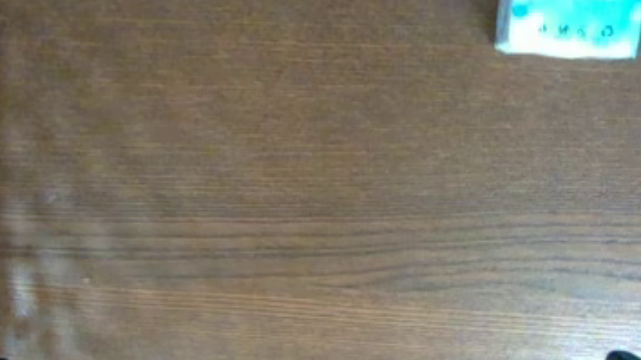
Can you tell how far the spot at (585, 272) is from the camera? No need to be exact.
Answer:
11in.
Give me the direct distance from the spot at (585, 272) to the spot at (544, 102). No need to be exact.
Answer:
Just about 3in.
Give me the depth of the spot at (201, 192). No need to be exact.
Answer:
Roughly 11in from the viewpoint.
Estimate the true distance between the spot at (192, 239) and the spot at (495, 94). No need to be exact.
Answer:
The distance is about 6in.
Please compute the straight-line distance between the spot at (136, 138) and the spot at (272, 38). No need to be exact.
Answer:
They're about 3in apart.
Say the depth of the spot at (544, 102). No need to be exact.
Answer:
11in, roughly.
From the camera, how far is the spot at (272, 38)? No need to be exact.
Answer:
11in from the camera.
